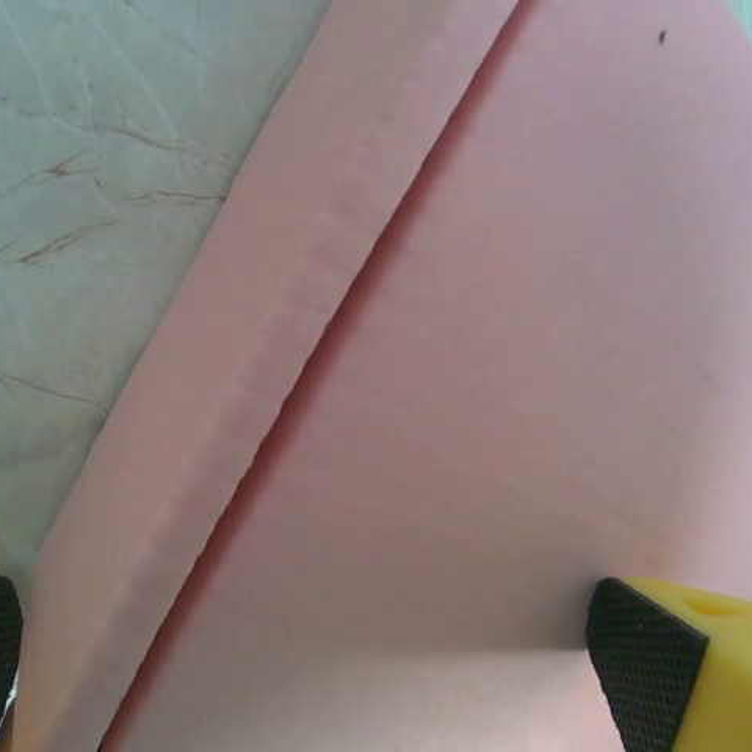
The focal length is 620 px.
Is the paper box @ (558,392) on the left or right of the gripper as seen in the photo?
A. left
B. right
B.
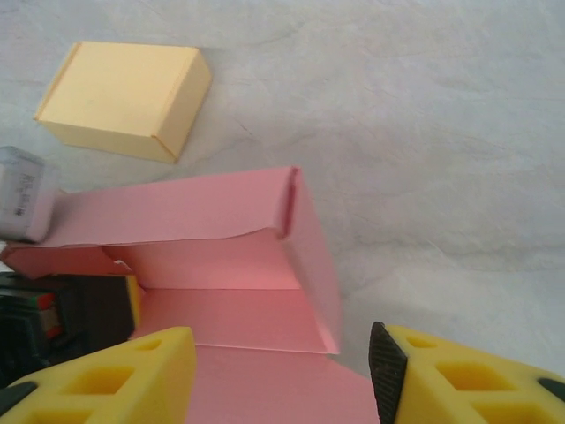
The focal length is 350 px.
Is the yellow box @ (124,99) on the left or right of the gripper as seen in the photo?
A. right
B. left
B.
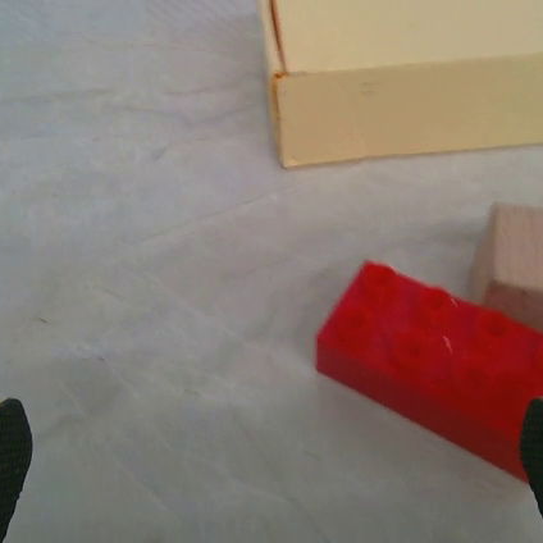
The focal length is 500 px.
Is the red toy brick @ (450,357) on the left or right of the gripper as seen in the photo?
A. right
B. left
A.
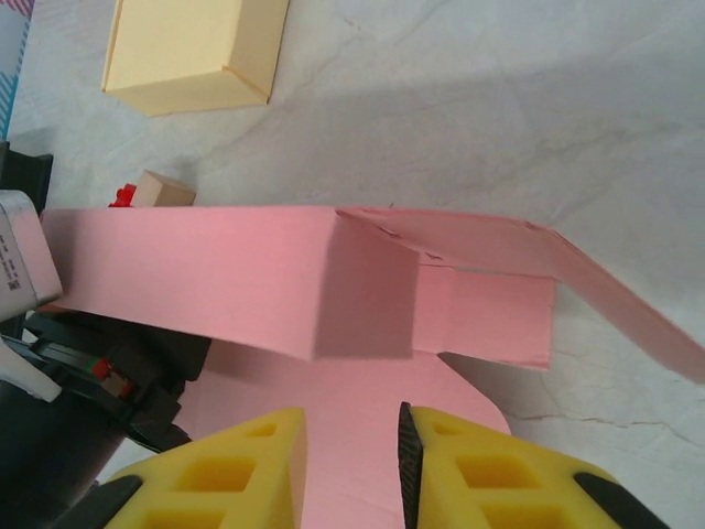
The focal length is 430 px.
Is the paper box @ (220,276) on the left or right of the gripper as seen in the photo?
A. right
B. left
B.
